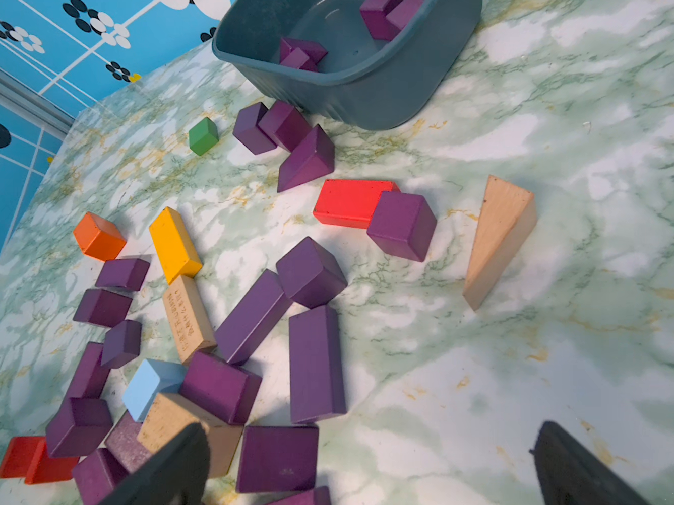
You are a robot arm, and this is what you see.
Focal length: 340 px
To place the tan block at (190, 326) at the red block at (348, 200), the robot would have to move it horizontally to the right in the image.
Horizontally, the purple brick at (318, 401) falls on this side of the gripper in the photo: left
Looking at the image, the tan block at (190, 326) is positioned relative to the red block at (348, 200) in this vertical direction: down.
Looking at the image, the purple brick at (318, 401) is positioned relative to the red block at (348, 200) in this vertical direction: down.
